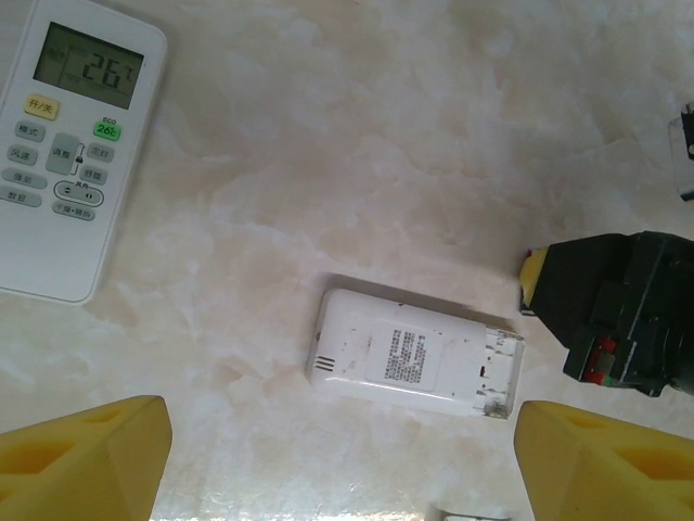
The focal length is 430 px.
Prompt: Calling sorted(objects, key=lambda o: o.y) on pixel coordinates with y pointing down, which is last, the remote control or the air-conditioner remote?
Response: the remote control

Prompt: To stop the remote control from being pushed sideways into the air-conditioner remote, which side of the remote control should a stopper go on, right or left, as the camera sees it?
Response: left

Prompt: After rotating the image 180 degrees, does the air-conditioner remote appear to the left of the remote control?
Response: no

